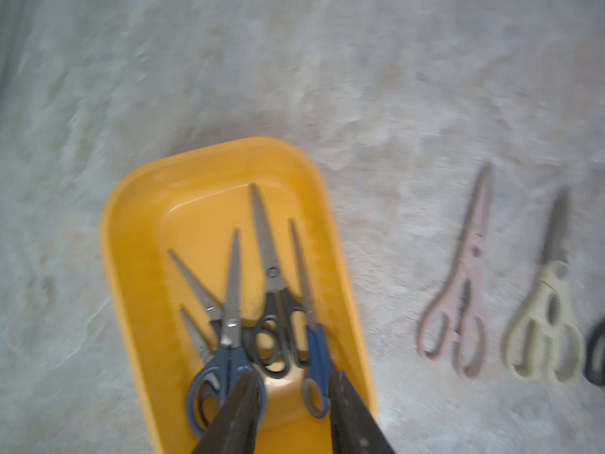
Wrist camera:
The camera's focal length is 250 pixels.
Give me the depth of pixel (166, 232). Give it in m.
It's about 0.235 m away.
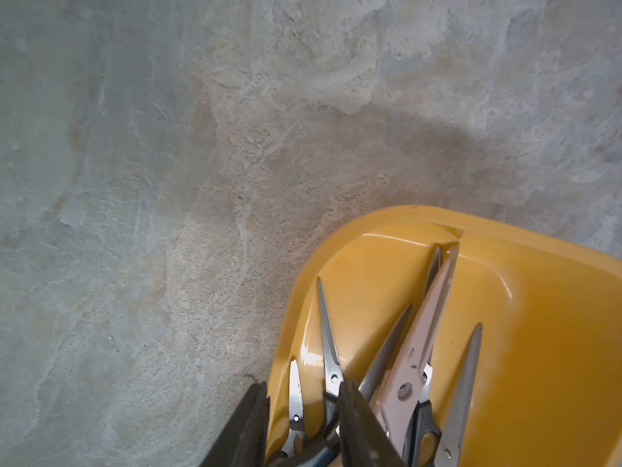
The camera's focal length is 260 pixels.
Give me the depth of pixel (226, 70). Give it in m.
It's about 0.148 m away.
